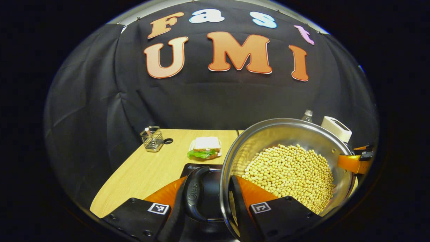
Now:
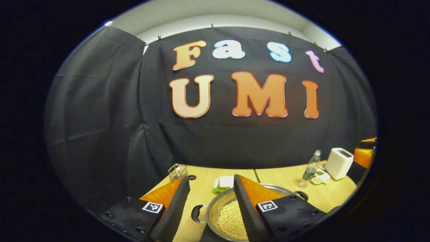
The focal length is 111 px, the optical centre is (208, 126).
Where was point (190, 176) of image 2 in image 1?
[167, 140]
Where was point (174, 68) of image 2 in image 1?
[148, 37]
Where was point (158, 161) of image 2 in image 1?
[138, 129]
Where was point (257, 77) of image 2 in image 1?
[237, 36]
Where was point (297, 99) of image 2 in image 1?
[283, 59]
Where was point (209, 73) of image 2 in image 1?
[183, 36]
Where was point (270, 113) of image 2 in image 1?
[251, 69]
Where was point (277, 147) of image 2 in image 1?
[261, 107]
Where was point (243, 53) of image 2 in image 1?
[222, 18]
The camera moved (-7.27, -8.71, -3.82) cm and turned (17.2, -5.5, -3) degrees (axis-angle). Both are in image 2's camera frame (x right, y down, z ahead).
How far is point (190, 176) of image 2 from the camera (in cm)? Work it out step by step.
Same point in image 1: (167, 140)
Lens distortion: too large to triangulate
Estimated depth: about 56.6 cm
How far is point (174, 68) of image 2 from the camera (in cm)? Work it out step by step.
Same point in image 1: (148, 37)
Lens distortion: too large to triangulate
Estimated depth: about 69.2 cm
